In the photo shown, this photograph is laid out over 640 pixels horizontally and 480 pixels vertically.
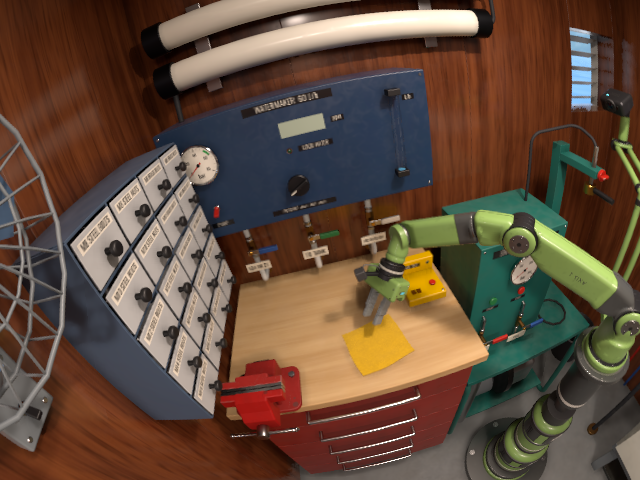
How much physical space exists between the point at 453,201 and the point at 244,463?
1112 millimetres

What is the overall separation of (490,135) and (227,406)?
111.4 cm

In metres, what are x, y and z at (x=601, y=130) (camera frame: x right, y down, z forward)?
(1.286, -0.500, 0.884)

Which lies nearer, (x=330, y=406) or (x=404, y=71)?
(x=404, y=71)

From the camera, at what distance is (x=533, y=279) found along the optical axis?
0.767 meters

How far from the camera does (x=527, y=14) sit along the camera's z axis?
64.1 cm

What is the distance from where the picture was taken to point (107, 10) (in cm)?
46.6

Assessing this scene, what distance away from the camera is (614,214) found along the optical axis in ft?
3.363

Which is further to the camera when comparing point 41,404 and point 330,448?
point 330,448

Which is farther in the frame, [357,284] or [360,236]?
[360,236]

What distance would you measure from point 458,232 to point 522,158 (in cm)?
68.3

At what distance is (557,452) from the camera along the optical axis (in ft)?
2.858

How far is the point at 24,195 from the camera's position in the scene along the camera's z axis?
0.900ft

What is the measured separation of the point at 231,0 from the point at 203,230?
1.820 ft

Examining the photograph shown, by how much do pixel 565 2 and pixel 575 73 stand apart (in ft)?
156.434

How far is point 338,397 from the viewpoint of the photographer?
2.136 feet

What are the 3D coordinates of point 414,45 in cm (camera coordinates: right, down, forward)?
(27.1, -55.8, 71.2)

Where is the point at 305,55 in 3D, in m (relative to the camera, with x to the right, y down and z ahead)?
(-0.039, -0.498, 0.709)

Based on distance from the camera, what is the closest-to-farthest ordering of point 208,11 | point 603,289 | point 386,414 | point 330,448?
point 603,289 < point 208,11 < point 386,414 < point 330,448

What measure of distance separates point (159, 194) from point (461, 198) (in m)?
0.957

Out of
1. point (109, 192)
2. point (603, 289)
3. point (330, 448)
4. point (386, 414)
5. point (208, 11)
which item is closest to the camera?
point (109, 192)

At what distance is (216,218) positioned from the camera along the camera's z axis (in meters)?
0.724

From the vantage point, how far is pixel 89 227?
0.904 feet
